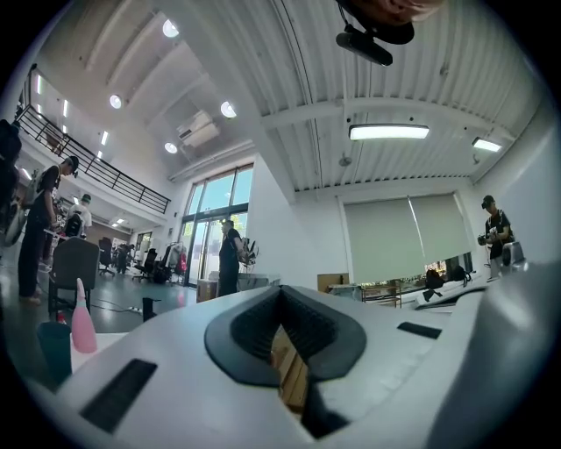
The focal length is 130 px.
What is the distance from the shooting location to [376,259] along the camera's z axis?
2165 mm

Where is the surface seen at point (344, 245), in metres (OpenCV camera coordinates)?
(1.271, 0.460, 2.345)

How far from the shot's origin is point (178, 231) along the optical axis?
173.76 inches

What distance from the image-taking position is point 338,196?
2.672 metres

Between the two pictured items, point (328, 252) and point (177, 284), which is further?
point (177, 284)

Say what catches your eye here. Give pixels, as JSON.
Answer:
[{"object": "bottle", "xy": [81, 320]}]

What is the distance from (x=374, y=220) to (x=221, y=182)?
5.024 m

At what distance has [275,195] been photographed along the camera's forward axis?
3.208 meters

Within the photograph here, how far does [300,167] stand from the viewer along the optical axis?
7.338ft

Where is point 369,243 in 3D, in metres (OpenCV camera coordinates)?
(1.805, 0.425, 2.297)

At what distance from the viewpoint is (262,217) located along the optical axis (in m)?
3.117

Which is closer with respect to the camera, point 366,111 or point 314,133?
point 366,111

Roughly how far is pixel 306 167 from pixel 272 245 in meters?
1.717

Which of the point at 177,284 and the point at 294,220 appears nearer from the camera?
the point at 294,220

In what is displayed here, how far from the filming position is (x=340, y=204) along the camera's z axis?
2.610 meters

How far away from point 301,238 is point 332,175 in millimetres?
1400

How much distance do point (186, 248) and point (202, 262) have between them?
98.4 centimetres

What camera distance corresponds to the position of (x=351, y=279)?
2081 mm
